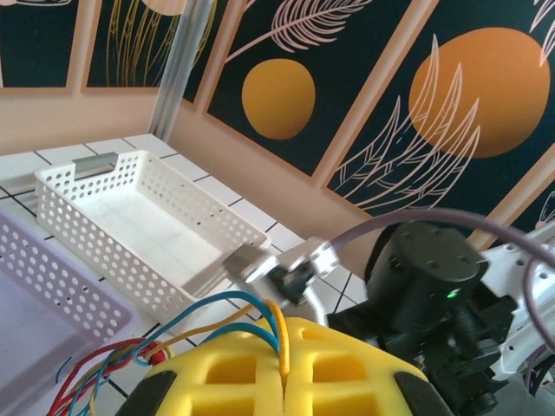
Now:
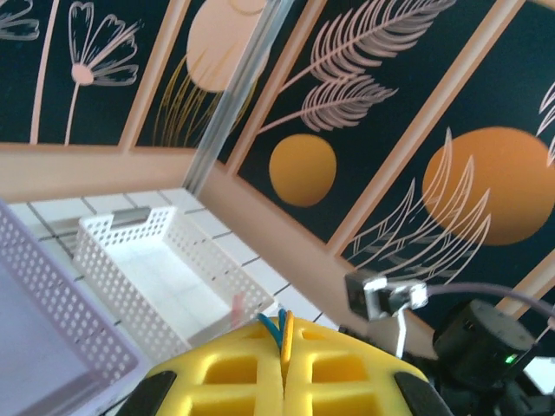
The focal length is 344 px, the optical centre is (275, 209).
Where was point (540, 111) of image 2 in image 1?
[535, 3]
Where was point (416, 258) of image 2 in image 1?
[405, 180]
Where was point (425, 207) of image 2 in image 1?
[412, 125]
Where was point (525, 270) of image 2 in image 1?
[515, 180]
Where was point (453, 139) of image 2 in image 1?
[440, 46]
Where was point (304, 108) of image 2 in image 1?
[274, 27]
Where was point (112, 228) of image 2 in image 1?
[76, 180]
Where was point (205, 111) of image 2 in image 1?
[163, 40]
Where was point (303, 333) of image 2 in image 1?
on the gripper
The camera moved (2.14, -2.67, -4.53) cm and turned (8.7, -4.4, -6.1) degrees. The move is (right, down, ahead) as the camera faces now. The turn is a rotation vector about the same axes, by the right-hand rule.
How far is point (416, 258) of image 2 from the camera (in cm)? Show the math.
In image 1: (405, 180)
Lens distortion: small
With the camera's turn undone = (405, 180) rotated by (-8.7, 4.4, 6.1) degrees = (436, 248)
Parallax in x = 436 - 416 = 20 px
Pixels from centre = 436 - 275 = 161 px
Depth = (focal length * move right - pixels from centre * move ahead) / parallax = (344 * 2.14 - 161 * (-4.53)) / 20 = (736.16 - (-729.33)) / 20 = 1465.49 / 20 = 73.3 cm
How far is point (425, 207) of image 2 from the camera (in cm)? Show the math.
In image 1: (412, 125)
Lens distortion: small
With the camera's turn undone = (412, 125) rotated by (-8.7, 4.4, 6.1) degrees = (446, 193)
Parallax in x = 446 - 425 = 21 px
Pixels from centre = 446 - 275 = 171 px
Depth = (focal length * move right - pixels from centre * move ahead) / parallax = (344 * 2.14 - 171 * (-4.53)) / 21 = (736.16 - (-774.63)) / 21 = 1510.79 / 21 = 71.9 cm
